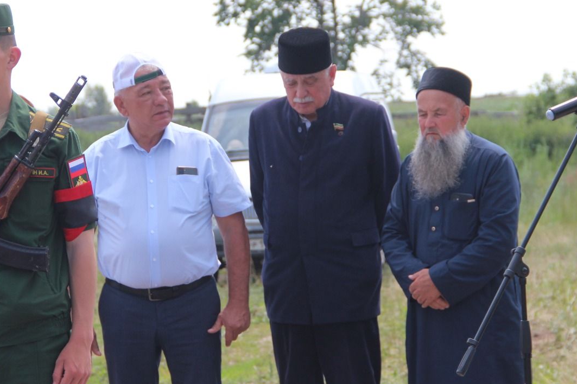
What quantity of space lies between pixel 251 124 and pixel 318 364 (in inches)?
48.7

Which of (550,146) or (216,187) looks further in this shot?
(550,146)

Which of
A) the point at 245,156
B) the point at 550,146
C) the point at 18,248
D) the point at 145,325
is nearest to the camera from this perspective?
the point at 18,248

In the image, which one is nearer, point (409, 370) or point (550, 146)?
point (409, 370)

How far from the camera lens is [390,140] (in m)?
4.28

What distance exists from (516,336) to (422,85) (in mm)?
1187

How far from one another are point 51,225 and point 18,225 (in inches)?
4.7

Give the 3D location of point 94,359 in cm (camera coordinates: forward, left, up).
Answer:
(768, 169, -146)

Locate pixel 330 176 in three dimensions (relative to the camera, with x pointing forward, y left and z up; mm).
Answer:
(4151, -200, 73)

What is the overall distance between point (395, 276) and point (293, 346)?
2.03 ft

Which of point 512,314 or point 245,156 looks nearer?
point 512,314

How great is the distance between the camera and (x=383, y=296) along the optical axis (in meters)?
8.98

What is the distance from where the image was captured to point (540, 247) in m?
10.9

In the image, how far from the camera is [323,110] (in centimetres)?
422

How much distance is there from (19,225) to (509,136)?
20028 mm

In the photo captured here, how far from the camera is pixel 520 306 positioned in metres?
3.82

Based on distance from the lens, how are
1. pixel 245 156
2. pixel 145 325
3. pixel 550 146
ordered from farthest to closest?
pixel 550 146 → pixel 245 156 → pixel 145 325

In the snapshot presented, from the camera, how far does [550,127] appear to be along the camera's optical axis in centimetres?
2182

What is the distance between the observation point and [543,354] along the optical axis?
22.4ft

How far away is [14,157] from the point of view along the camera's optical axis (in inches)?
118

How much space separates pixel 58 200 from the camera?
10.3 feet

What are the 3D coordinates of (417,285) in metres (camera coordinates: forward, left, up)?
(3.83, -0.56, -0.40)

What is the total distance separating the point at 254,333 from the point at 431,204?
15.7ft
